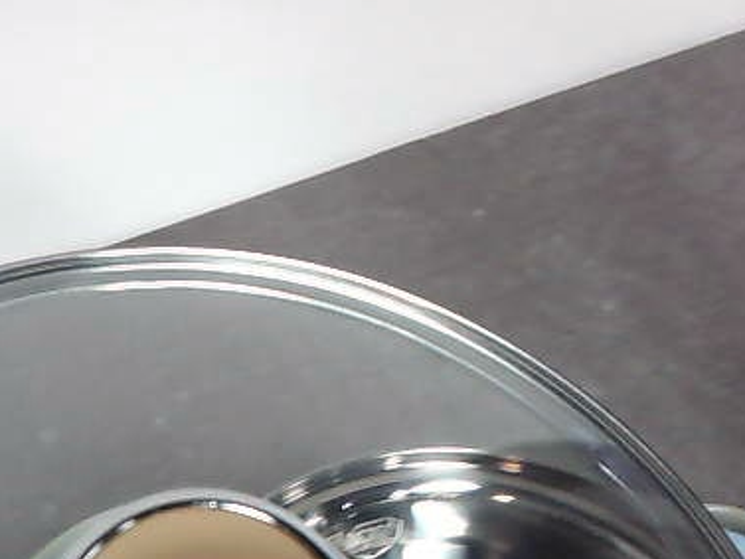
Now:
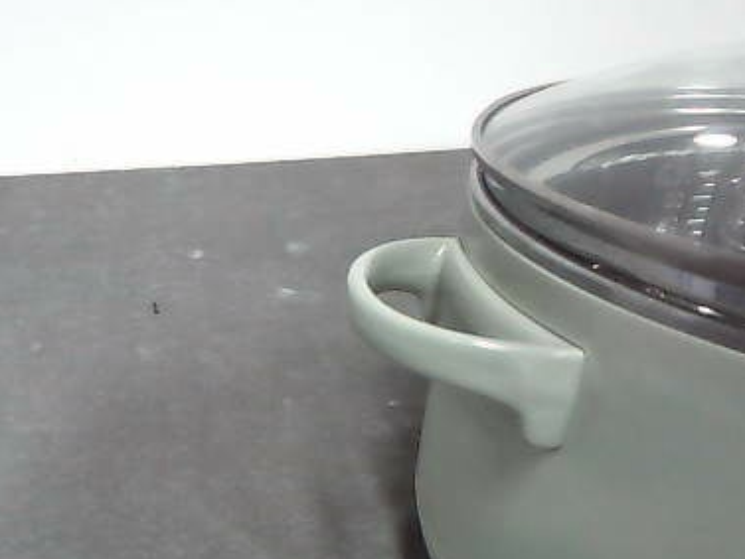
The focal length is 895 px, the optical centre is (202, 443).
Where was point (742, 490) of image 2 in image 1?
out of view
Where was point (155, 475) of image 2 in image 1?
out of view
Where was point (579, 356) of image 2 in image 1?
out of view
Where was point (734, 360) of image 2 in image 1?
out of view
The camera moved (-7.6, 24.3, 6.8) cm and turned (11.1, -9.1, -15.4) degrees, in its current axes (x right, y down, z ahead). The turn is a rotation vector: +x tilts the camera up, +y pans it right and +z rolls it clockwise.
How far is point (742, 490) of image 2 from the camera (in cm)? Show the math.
Match in image 1: out of view, so can't triangulate
Estimated depth: about 17.3 cm
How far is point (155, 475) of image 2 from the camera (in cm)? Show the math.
Match in image 1: out of view, so can't triangulate
Estimated depth: about 37.2 cm
